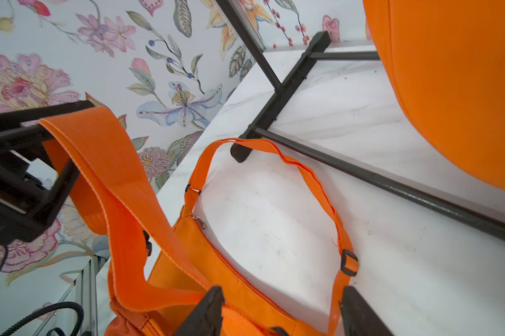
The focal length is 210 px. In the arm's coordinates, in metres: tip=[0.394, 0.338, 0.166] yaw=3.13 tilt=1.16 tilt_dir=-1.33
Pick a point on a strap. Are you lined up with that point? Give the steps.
Strap: pixel (263, 145)
Spot straight below the gripper: (359, 323)
Error right in the picture: about -0.102 m
Error up in the picture: about 0.240 m
Picture right, in the arm's axes = (cos(yaw), sin(yaw)) = (cos(3.13), sin(3.13)) = (-1.000, 0.012)
Picture up, in the arm's axes = (-sin(yaw), cos(yaw)) = (-0.012, -1.000)
Move = error right * picture right + error up * picture up = -0.102 * (-1.000, 0.012) + 0.240 * (-0.012, -1.000) = (0.099, -0.241) m
New position = tip + move = (0.394, 0.338) + (0.099, -0.241) = (0.493, 0.097) m
Length of the move = sqrt(0.099^2 + (-0.241)^2) = 0.261 m
Lined up (within 0.02 m)? 0.261 >= 0.02, so no
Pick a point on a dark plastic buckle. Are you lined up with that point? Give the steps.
Dark plastic buckle: pixel (347, 252)
Spot straight below the gripper: (359, 323)
Error right in the picture: about 0.003 m
Error up in the picture: about 0.058 m
Picture right, in the arm's axes = (cos(yaw), sin(yaw)) = (cos(3.13), sin(3.13)) = (-1.000, 0.012)
Picture up, in the arm's axes = (-sin(yaw), cos(yaw)) = (-0.012, -1.000)
Move = error right * picture right + error up * picture up = 0.003 * (-1.000, 0.012) + 0.058 * (-0.012, -1.000) = (-0.004, -0.058) m
New position = tip + move = (0.394, 0.338) + (-0.004, -0.058) = (0.390, 0.280) m
Length of the move = sqrt((-0.004)^2 + (-0.058)^2) = 0.058 m
Lined up (within 0.02 m)? 0.058 >= 0.02, so no
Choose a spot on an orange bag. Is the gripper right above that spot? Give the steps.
Orange bag: pixel (113, 188)
Spot straight below the gripper: (359, 323)
Error right in the picture: about -0.103 m
Error up in the picture: about 0.063 m
Picture right, in the arm's axes = (cos(yaw), sin(yaw)) = (cos(3.13), sin(3.13)) = (-1.000, 0.012)
Picture up, in the arm's axes = (-sin(yaw), cos(yaw)) = (-0.012, -1.000)
Move = error right * picture right + error up * picture up = -0.103 * (-1.000, 0.012) + 0.063 * (-0.012, -1.000) = (0.102, -0.064) m
New position = tip + move = (0.394, 0.338) + (0.102, -0.064) = (0.496, 0.274) m
Length of the move = sqrt(0.102^2 + (-0.064)^2) = 0.120 m
Lined up (within 0.02 m)? 0.120 >= 0.02, so no
